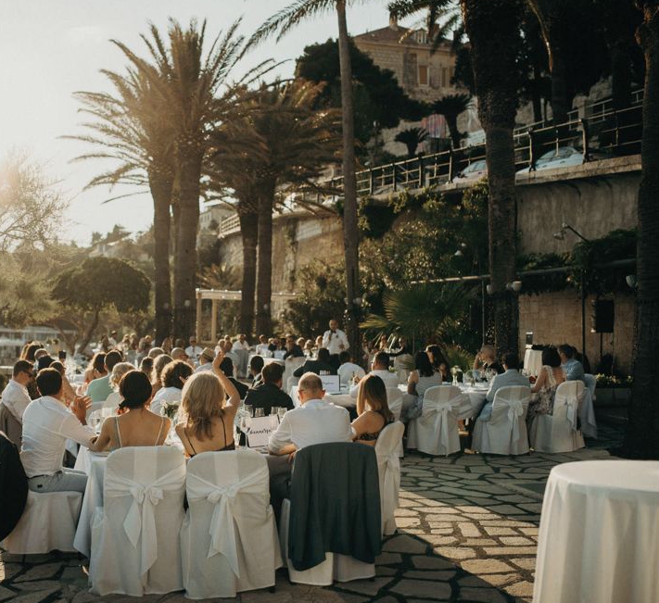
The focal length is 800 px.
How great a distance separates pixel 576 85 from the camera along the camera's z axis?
36.2 m

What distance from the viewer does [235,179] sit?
89.7ft

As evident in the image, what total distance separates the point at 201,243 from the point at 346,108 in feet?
147

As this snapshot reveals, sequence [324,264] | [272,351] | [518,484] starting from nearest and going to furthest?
[518,484], [272,351], [324,264]

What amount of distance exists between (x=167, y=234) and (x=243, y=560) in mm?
20828

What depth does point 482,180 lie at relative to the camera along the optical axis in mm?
26996

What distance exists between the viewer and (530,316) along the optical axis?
25.0m

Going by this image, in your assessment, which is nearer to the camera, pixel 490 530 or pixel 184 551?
pixel 184 551

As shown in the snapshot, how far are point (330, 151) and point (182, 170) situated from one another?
6905 millimetres

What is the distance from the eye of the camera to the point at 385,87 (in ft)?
161

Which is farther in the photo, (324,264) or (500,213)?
(324,264)

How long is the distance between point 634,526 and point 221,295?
3472cm

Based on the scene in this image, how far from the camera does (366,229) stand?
3264 centimetres

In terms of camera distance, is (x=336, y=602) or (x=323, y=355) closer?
(x=336, y=602)

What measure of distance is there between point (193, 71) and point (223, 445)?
1709 cm

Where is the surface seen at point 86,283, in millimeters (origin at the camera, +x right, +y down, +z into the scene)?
(-11624, -843, 38156)

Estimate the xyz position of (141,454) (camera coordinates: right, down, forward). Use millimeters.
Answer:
(-1220, 991, 5165)

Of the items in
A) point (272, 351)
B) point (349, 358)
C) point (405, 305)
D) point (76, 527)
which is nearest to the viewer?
point (76, 527)

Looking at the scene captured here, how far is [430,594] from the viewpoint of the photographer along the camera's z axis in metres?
5.28

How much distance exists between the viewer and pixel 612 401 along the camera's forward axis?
52.3ft

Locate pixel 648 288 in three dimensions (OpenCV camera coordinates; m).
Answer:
(3.94, -0.16, 9.88)

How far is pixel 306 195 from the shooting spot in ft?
132

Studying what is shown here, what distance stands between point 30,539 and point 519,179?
2159 cm
